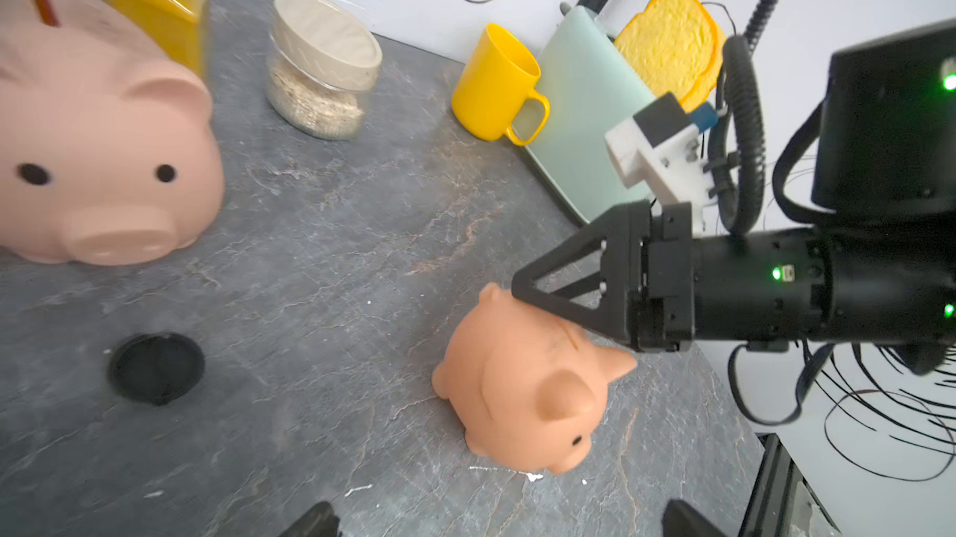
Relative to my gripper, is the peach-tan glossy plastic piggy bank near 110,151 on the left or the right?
Left, judging by the image.
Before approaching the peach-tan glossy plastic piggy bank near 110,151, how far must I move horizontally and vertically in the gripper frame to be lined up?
Move the gripper 0.156 meters to the left and 0.078 meters up.
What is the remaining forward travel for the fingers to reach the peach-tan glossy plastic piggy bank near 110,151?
Still 0.090 meters.
